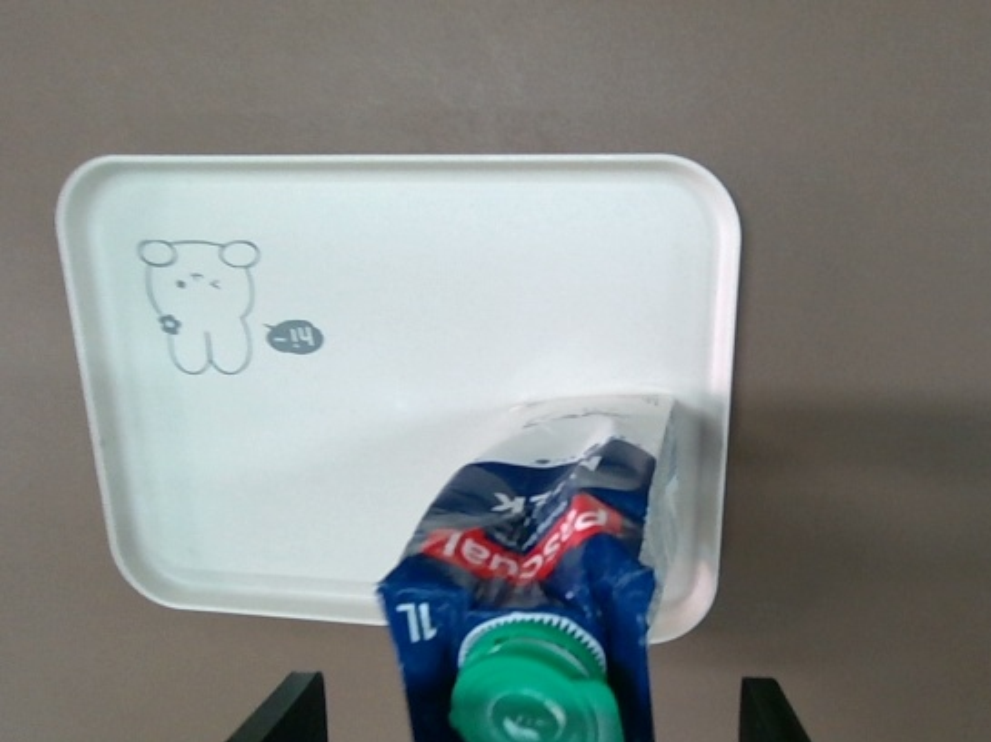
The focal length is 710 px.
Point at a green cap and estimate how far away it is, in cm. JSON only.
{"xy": [535, 708], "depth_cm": 14.0}
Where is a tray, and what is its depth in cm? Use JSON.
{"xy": [284, 410], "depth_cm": 34.3}
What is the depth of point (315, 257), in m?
0.324
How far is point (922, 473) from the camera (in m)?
0.315
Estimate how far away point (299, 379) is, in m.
0.339
